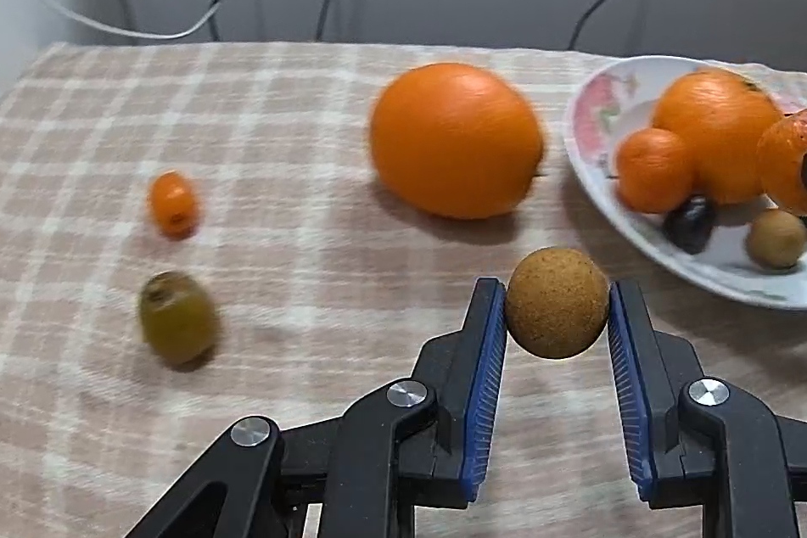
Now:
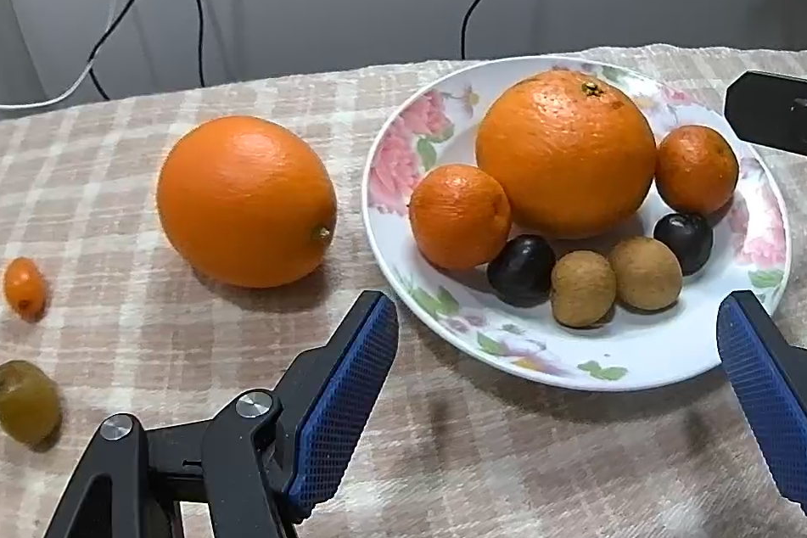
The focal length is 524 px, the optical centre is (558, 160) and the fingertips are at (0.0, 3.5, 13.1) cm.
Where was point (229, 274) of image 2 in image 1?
[435, 203]
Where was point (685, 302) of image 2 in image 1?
[804, 262]
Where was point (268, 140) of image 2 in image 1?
[497, 89]
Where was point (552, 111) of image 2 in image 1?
[728, 97]
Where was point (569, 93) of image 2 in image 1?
[736, 86]
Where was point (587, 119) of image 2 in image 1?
[752, 107]
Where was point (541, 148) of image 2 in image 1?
[721, 125]
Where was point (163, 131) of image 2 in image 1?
[327, 76]
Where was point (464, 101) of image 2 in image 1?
[628, 85]
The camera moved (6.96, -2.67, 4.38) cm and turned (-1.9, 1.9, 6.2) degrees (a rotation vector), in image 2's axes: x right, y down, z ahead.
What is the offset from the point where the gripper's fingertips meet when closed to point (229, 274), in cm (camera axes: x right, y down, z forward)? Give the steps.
Match in image 1: (435, 203)
Lens distortion: too large to triangulate
Estimated depth: about 16.0 cm
Right of the camera: about -12.0 cm
Down from the camera: about 4.2 cm
From the fingertips = (right, down, depth) - fingertips = (-12.0, 4.2, 16.0) - (0.0, 3.5, 13.1) = (-12.0, 0.7, 2.9) cm
Between the fingers? no
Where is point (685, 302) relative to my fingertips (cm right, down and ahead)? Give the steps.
Match in image 1: (804, 262)
Lens distortion: too large to triangulate
Estimated depth: about 19.7 cm
Right of the camera: about 5.0 cm
Down from the camera: about 5.6 cm
From the fingertips = (right, down, depth) - fingertips = (5.0, 5.6, 19.7) - (0.0, 3.5, 13.1) = (5.0, 2.1, 6.6) cm
Between the fingers? no
